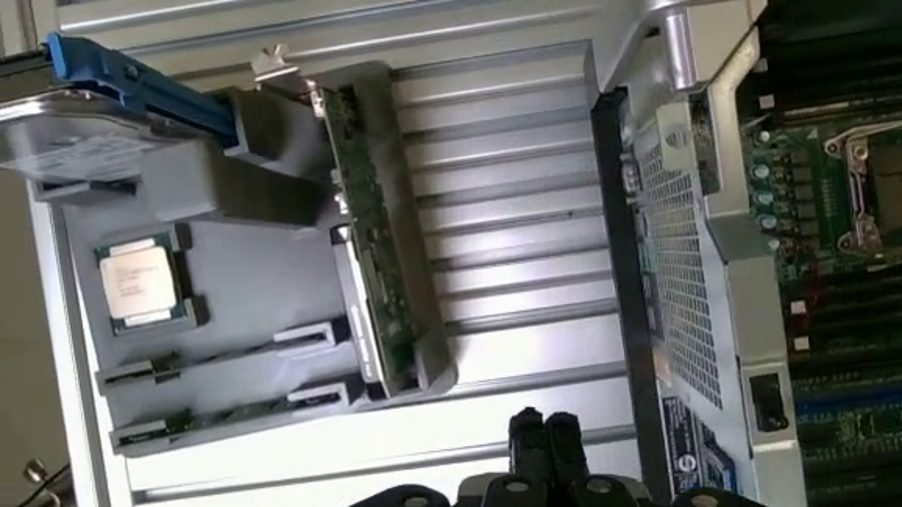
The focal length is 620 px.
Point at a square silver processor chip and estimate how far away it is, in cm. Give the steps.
Location: (136, 269)
Endpoints: (130, 244), (148, 323)
Size in the image = √((148 - 130)² + (323 - 244)²) = 81 px
True size ≈ 4.9 cm
Distance from the camera = focal length × true size / size in the image = 620 × 4.9 / 81 = 37.5 cm
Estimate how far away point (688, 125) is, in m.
0.221
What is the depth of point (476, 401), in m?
0.378
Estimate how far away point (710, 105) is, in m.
0.221
